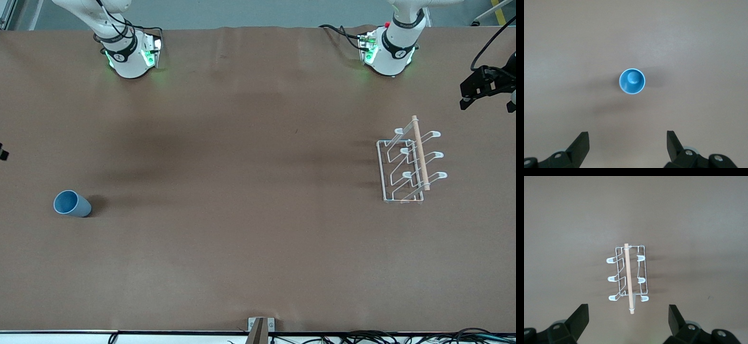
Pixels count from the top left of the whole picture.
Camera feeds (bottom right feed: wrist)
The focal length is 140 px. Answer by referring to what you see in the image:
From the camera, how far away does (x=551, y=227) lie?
0.628 meters

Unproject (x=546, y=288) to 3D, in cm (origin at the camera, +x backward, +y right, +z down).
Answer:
(-66.6, -44.8, 13.2)

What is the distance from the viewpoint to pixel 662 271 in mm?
643

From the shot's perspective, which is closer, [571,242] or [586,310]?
[586,310]

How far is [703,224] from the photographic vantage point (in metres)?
0.611

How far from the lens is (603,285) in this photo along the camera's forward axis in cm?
65.8

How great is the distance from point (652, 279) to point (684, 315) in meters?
0.243

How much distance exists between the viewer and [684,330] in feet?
0.338

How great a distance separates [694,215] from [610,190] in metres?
0.395

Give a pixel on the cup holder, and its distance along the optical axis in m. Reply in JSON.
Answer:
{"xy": [628, 277], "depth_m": 0.466}

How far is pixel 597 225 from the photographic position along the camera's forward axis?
0.622 metres

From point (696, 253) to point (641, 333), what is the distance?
18.90 inches

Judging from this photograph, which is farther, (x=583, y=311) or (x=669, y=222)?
(x=669, y=222)

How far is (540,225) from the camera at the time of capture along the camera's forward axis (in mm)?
627

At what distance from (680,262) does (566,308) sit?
604 millimetres

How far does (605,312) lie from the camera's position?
2.219 ft

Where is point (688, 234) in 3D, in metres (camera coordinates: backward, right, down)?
(-0.618, 0.237, -0.123)

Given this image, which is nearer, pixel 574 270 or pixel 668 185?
pixel 668 185
